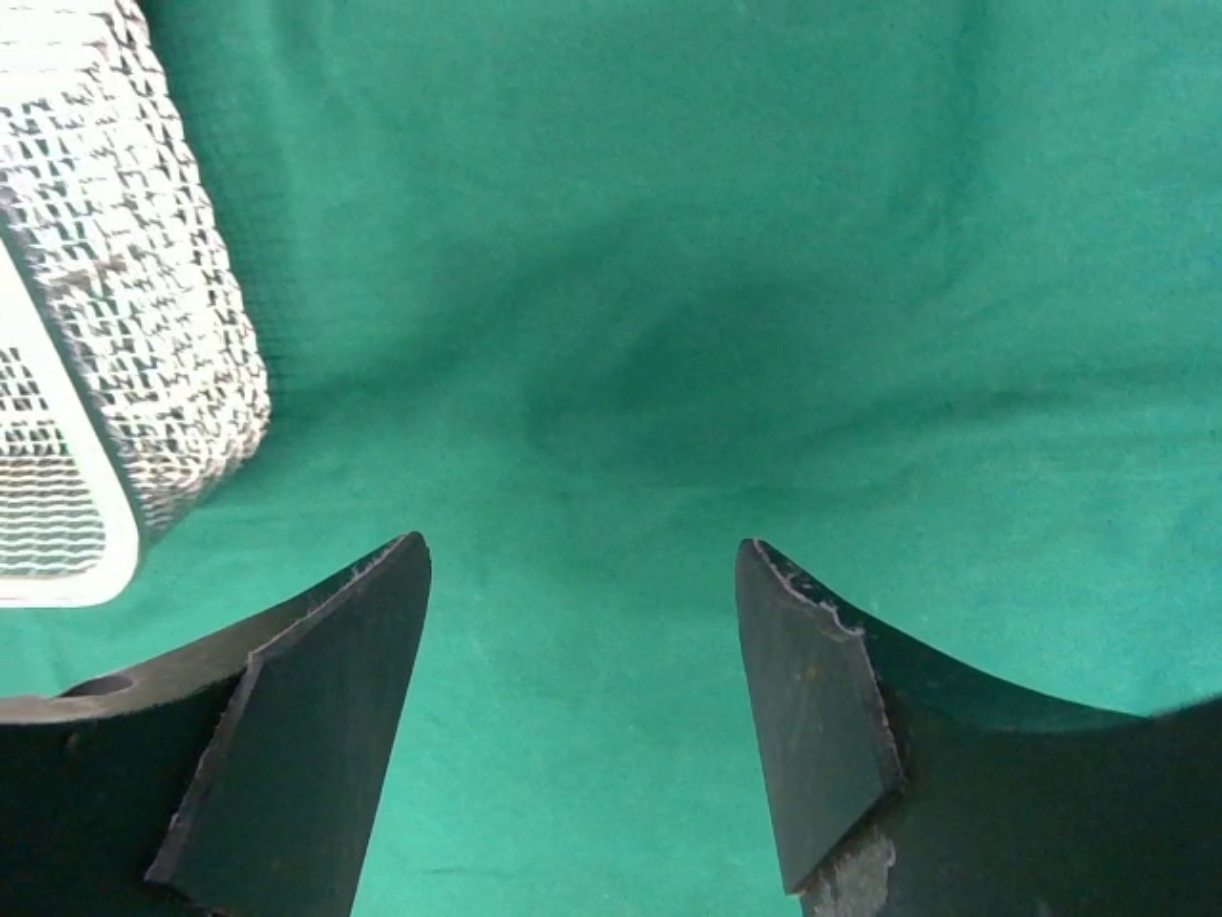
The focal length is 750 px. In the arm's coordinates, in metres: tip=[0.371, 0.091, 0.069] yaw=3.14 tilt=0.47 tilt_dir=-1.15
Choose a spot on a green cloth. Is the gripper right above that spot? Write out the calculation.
Green cloth: at (625, 287)
Going straight down, the gripper lands at: (630, 443)
Offset right in the picture ≈ -0.002 m
Offset up in the picture ≈ 0.041 m
Picture right, in the arm's axes = (cos(yaw), sin(yaw)) = (cos(3.14), sin(3.14)) = (-1.000, 0.002)
Picture up, in the arm's axes = (-sin(yaw), cos(yaw)) = (-0.002, -1.000)
Move = offset right × picture right + offset up × picture up = -0.002 × (-1.000, 0.002) + 0.041 × (-0.002, -1.000) = (0.002, -0.041) m
Goal = tip + move = (0.371, 0.091) + (0.002, -0.041) = (0.373, 0.050) m
Distance to move = √(0.002² + (-0.041)²) = 0.041 m
Lined up (within 0.02 m)? 0.041 ≥ 0.02, so no
